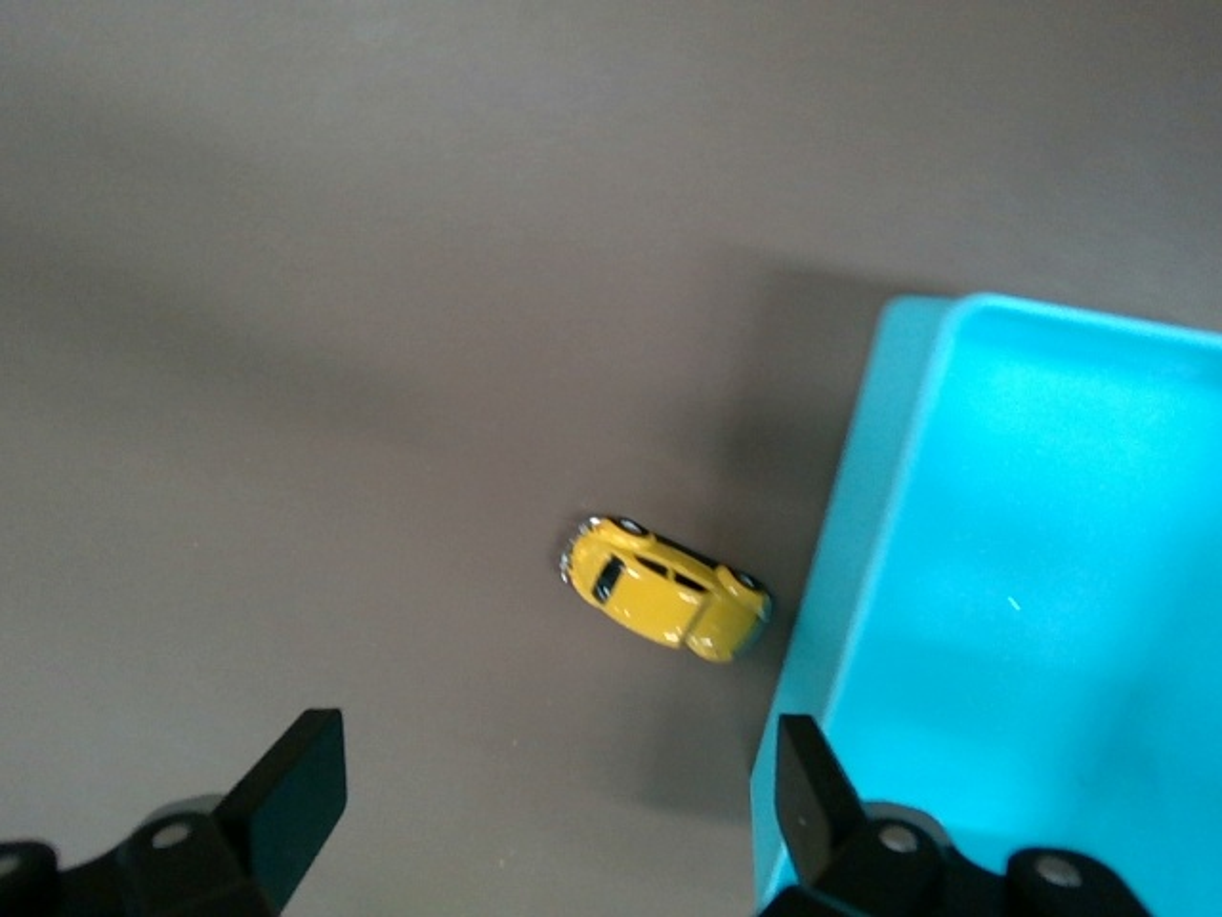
From end to end, how long is the yellow beetle car at (655, 587) in mm?
111 mm.
Tell me how far into the scene the turquoise bin at (1003, 660) sits, measured from the camera. Report lengths in mm.
407 mm.
narrower than 20 mm, the yellow beetle car at (655, 587)? True or false?
False.
Between the yellow beetle car at (655, 587) and the turquoise bin at (1003, 660), what's the distance in mm?
204 mm.
how far away is the yellow beetle car at (655, 587) from the camera in this shot
Report lengths in mm.
371 mm.
